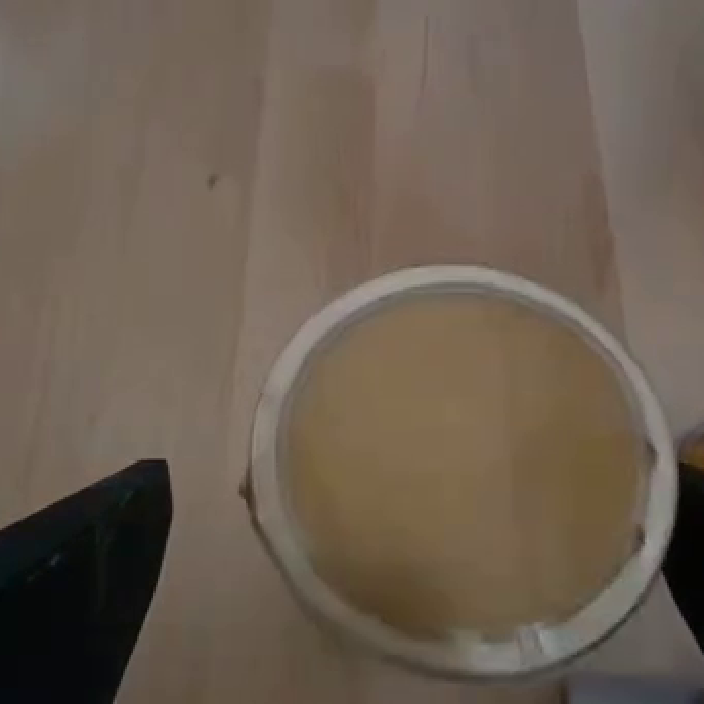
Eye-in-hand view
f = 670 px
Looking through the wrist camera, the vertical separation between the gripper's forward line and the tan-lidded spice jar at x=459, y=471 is 1.3 centimeters up.
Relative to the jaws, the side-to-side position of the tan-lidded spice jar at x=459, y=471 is 0.4 centimeters to the right.
